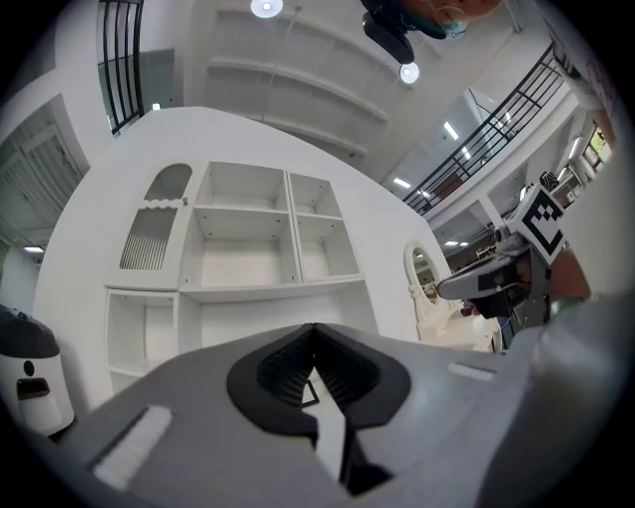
the surface at column 390, row 273 camera distance = 111 centimeters
the surface at column 395, row 166 vs the surface at column 188, row 290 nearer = the surface at column 188, row 290
the surface at column 316, row 155 camera depth = 149 centimeters
3D distance between the surface at column 408, row 154 and the surface at column 196, row 257 = 597 centimeters
